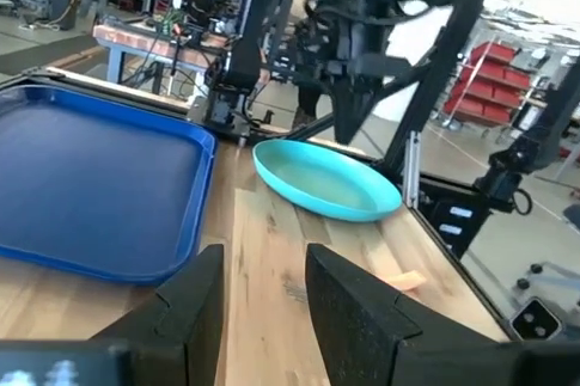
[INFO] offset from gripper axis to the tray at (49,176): 237 mm to the left, 83 mm down
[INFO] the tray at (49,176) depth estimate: 470 mm
